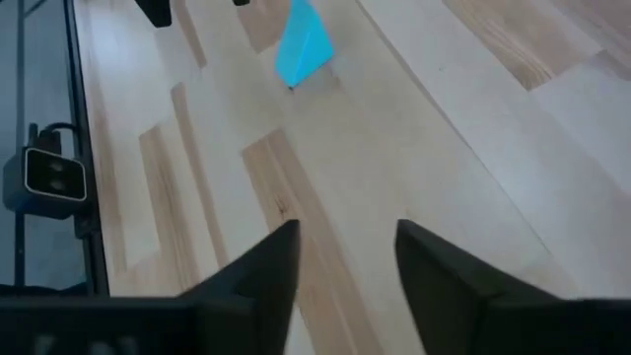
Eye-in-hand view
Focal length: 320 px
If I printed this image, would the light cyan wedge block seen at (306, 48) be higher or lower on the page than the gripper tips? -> Higher.
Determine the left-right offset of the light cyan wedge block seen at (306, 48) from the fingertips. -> Left by 2.0 centimetres.
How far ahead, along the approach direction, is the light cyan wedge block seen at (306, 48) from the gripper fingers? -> 14.0 centimetres.
